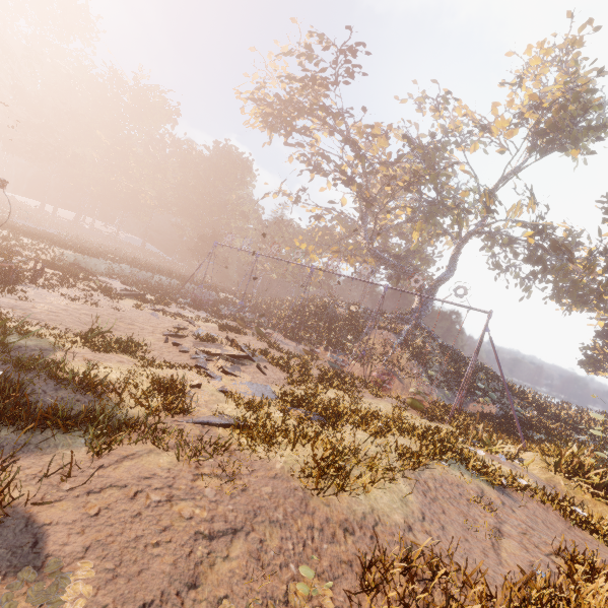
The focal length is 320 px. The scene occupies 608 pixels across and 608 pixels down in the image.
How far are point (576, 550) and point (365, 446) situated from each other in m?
4.44

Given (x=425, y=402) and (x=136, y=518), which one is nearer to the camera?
(x=136, y=518)

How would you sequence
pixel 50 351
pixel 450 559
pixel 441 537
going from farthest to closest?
pixel 50 351, pixel 441 537, pixel 450 559

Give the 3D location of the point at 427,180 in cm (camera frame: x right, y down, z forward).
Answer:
(1026, -1023, 2706)

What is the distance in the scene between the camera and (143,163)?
230ft

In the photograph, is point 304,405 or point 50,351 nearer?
point 50,351

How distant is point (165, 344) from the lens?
13414mm

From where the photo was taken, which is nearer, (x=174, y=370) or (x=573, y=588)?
(x=573, y=588)

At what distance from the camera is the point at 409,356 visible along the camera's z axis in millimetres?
25983

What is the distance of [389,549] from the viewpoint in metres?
5.33

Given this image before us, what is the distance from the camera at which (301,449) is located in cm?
671

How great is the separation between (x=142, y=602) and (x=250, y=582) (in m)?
1.29

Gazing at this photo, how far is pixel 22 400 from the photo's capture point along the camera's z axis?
582 centimetres

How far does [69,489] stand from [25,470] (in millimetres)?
697

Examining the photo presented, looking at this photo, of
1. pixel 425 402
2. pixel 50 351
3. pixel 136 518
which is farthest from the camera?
pixel 425 402

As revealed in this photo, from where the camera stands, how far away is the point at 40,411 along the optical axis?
5017 mm

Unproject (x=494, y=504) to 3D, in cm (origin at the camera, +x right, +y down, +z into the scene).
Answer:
(469, 494, 791)

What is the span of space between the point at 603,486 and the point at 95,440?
48.8ft

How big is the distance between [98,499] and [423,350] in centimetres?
2798

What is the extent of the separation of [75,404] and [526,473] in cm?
1290

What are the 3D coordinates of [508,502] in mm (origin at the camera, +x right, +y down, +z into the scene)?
(5321, 5192, 8400)

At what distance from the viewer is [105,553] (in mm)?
3514

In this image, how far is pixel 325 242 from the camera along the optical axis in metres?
61.1
